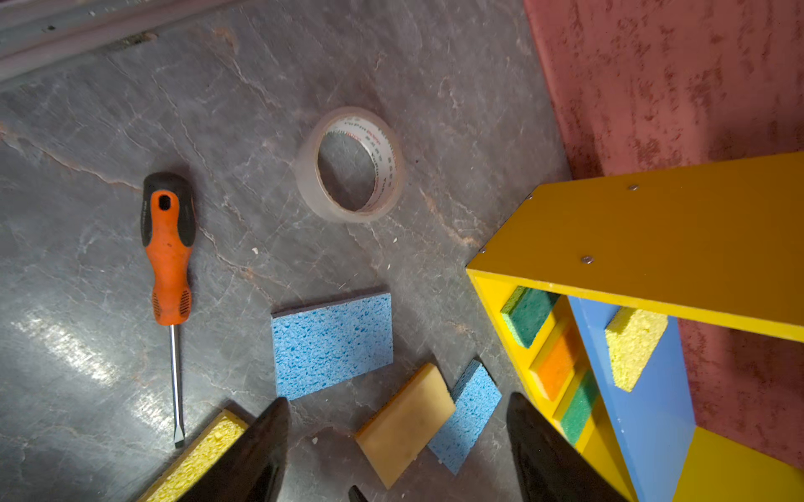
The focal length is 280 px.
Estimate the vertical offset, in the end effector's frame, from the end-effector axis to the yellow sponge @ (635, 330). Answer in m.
Down 0.123 metres

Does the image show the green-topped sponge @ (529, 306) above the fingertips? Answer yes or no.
Yes

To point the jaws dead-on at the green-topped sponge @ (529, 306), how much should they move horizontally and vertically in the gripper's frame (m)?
Right 0.195 metres, down 0.168 metres

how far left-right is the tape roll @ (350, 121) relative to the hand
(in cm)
Left 4.0 centimetres

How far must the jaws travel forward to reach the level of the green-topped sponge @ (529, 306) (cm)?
27.3 centimetres

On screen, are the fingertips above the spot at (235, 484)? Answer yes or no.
Yes

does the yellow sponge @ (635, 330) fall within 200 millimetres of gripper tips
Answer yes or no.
No

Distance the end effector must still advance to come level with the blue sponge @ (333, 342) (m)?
0.150 metres

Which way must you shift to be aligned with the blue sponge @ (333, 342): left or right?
Left

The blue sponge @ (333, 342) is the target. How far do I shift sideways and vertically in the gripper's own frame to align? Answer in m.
Left 0.062 metres, down 0.113 metres

